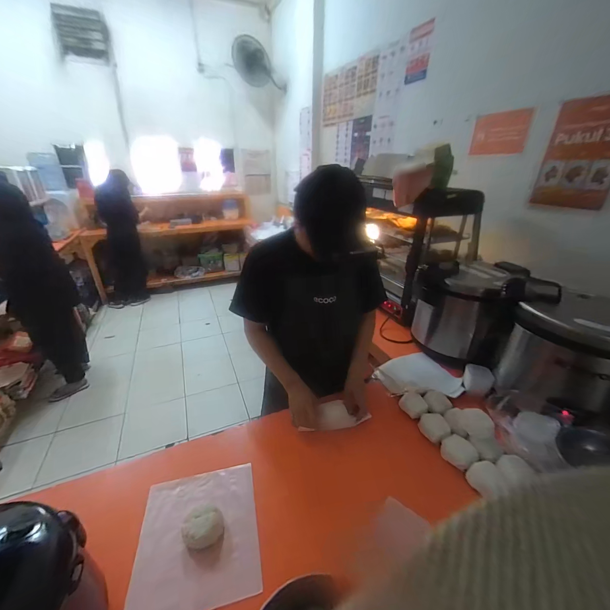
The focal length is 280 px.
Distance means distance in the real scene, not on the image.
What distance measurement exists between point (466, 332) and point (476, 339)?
44 millimetres

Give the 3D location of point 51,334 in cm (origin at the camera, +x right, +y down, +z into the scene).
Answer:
(-189.4, 21.9, 212.9)

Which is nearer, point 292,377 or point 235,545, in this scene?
point 235,545

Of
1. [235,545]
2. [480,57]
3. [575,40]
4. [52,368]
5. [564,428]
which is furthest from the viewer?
[52,368]

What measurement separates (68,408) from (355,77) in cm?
326.4

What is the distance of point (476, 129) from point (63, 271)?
278.5 centimetres

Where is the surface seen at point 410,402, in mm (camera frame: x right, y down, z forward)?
(348, 320, 935)

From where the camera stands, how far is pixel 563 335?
79.9cm

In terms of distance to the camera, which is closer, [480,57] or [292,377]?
[292,377]

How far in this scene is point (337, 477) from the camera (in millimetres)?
755

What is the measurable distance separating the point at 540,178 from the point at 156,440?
2.55 meters

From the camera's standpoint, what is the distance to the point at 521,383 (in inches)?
37.20

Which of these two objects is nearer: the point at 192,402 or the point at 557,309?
the point at 557,309

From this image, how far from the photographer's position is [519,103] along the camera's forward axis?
1226mm

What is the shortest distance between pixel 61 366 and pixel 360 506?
252.4 cm

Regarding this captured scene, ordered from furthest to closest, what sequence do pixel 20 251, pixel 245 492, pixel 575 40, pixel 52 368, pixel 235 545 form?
pixel 52 368
pixel 20 251
pixel 575 40
pixel 245 492
pixel 235 545

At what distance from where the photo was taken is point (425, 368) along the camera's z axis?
3.895 ft

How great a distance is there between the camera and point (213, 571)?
1.883 feet

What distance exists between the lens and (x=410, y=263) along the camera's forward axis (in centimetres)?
130.0

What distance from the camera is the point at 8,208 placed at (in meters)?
1.72

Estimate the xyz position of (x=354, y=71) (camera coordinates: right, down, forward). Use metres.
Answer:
(0.376, -1.761, 2.144)

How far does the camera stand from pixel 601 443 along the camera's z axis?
71.0cm

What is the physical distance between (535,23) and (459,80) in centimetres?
34.8
